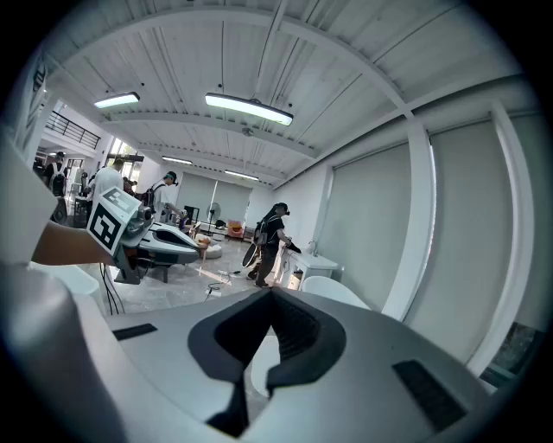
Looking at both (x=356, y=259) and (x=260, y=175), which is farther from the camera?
(x=260, y=175)

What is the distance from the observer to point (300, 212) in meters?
3.184

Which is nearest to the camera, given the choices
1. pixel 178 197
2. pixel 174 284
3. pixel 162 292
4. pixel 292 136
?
pixel 162 292

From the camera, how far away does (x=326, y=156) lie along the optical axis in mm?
2501

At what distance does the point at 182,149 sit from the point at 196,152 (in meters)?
0.512

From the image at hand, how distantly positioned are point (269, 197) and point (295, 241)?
8.099 feet

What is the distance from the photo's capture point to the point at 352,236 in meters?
1.718

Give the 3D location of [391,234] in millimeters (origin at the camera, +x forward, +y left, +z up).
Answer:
(1166, -1312, -131)

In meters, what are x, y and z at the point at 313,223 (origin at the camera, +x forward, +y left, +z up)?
(2.530, -0.767, -0.027)

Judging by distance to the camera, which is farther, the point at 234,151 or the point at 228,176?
the point at 228,176

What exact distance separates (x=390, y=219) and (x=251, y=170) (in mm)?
3893

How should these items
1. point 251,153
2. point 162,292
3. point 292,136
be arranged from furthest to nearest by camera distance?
point 251,153, point 292,136, point 162,292

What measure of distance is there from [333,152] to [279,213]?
1612 millimetres

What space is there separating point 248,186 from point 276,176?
1.181 metres

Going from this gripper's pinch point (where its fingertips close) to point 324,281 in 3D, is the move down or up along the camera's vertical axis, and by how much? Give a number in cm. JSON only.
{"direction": "down", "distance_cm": 67.3}

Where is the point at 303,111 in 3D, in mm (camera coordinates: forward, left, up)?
(1563, -430, 1649)

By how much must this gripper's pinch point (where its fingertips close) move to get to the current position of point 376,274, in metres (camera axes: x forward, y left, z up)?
(1.124, -1.191, -0.558)

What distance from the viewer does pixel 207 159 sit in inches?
142.70

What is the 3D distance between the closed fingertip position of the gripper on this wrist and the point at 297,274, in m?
1.861

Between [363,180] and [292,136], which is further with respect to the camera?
[292,136]

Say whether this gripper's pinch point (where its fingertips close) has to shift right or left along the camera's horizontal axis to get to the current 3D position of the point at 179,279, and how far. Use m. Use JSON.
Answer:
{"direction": "left", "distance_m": 1.495}

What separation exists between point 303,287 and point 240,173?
4.031 metres

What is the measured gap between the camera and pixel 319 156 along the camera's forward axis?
2.416 m

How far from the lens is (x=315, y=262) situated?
170.3 cm

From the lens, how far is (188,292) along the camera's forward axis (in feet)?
4.809

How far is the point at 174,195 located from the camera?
4.348 metres

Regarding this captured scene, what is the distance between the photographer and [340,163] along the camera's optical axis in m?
2.254
